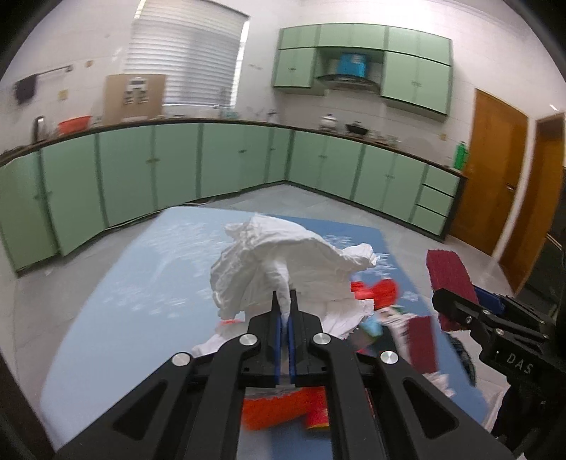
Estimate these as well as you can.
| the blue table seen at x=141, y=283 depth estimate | 1 ft |
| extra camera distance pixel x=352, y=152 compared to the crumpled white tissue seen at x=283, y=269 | 7 ft |
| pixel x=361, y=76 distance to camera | 6 ft |
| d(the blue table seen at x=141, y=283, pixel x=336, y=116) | 10 ft |
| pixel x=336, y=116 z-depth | 8 ft |
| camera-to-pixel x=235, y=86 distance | 7 ft |
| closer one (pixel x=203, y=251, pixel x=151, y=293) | pixel x=151, y=293 |
